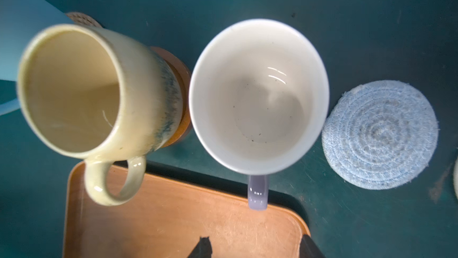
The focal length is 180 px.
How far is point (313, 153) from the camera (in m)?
0.200
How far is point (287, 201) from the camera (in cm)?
20.8
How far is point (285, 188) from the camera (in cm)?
20.7
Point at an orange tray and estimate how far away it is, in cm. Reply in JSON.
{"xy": [144, 234], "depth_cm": 23.1}
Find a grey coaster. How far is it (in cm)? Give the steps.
Location: (380, 130)
Edges: (333, 110), (430, 159)
Apparent size = √((430 - 333)² + (159 - 110)²) = 109 px
Real size ≈ 10.8 cm
Depth = focal length × real size / apparent size = 180 × 10.8 / 109 = 17.8 cm
